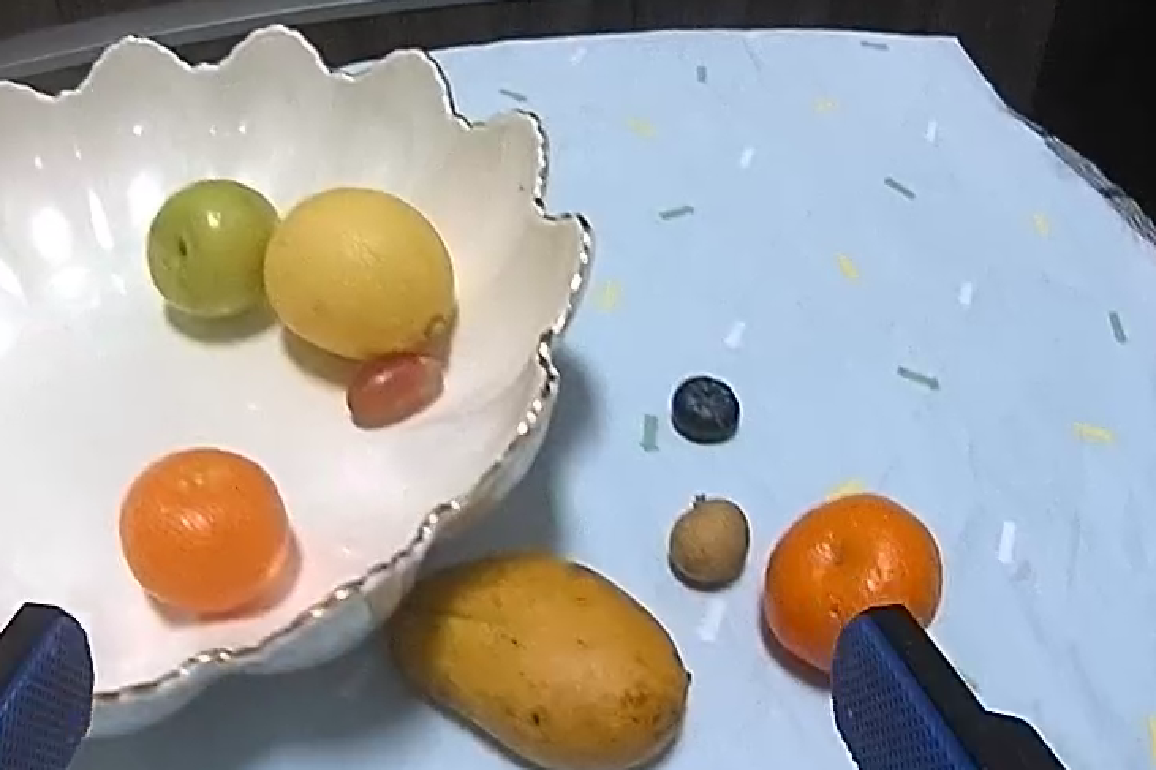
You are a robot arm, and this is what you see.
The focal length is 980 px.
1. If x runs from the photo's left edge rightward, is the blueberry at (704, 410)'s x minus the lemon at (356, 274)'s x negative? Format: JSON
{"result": "no"}
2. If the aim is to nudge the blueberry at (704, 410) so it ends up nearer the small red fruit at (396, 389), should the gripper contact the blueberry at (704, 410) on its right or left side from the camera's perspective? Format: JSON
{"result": "right"}
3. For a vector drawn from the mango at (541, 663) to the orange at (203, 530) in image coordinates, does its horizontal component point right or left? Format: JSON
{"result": "left"}
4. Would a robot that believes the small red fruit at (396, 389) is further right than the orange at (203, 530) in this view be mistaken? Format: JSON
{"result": "no"}
